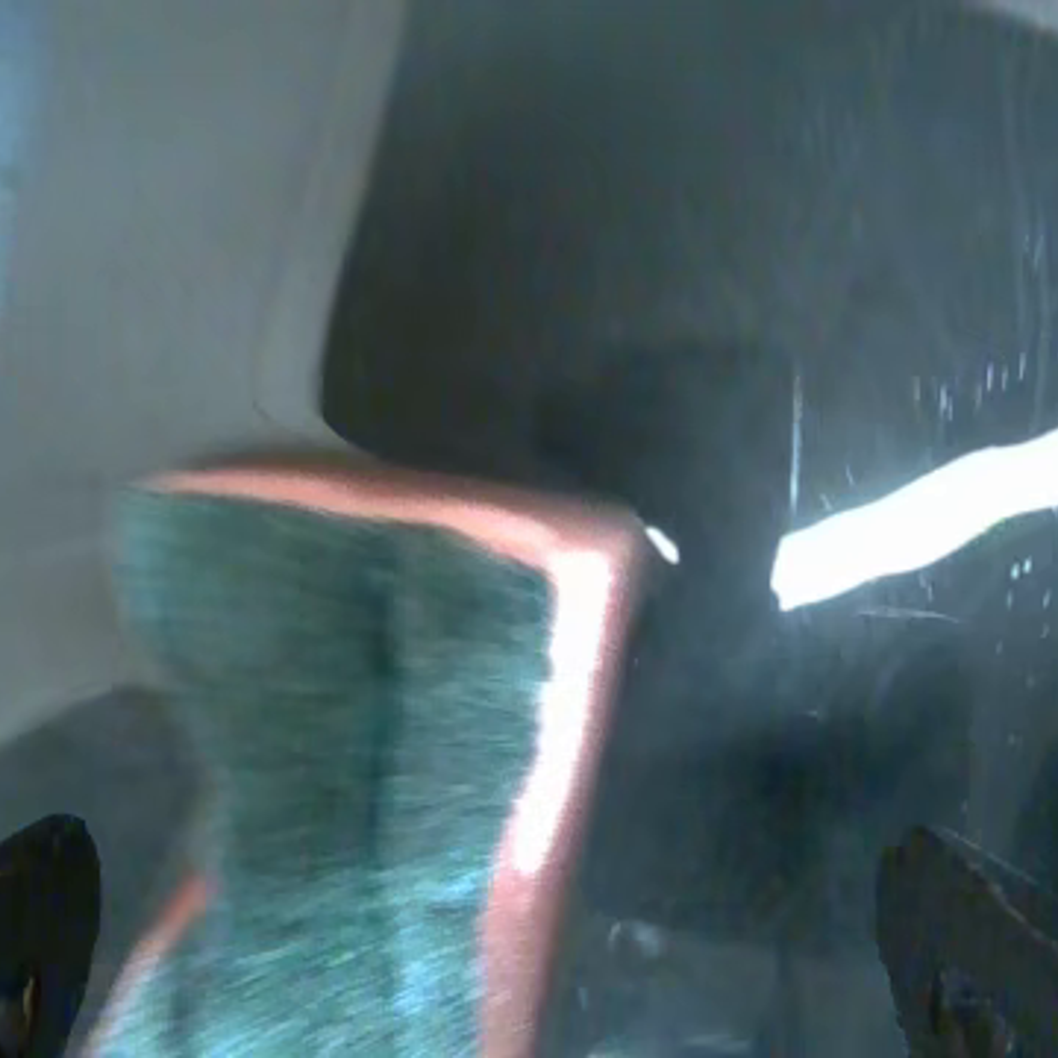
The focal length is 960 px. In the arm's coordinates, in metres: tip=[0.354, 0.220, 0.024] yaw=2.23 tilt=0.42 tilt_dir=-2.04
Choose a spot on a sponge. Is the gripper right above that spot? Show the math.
Sponge: pixel (374, 733)
Going straight down, the gripper lands at: (483, 867)
Offset right in the image ~ -0.010 m
Offset up in the image ~ 0.013 m
Image right, in the arm's axes = (cos(yaw), sin(yaw)) = (cos(2.23), sin(2.23)) = (-0.612, 0.790)
Image up, in the arm's axes = (-sin(yaw), cos(yaw)) = (-0.790, -0.612)
Move = offset right * image right + offset up * image up = -0.010 * (-0.612, 0.790) + 0.013 * (-0.790, -0.612) = (-0.004, -0.016) m
Target = tip + move = (0.354, 0.220) + (-0.004, -0.016) = (0.350, 0.204) m
Length of the move = sqrt((-0.004)**2 + (-0.016)**2) = 0.016 m
Lined up (within 0.02 m)? 0.016 < 0.02, so yes
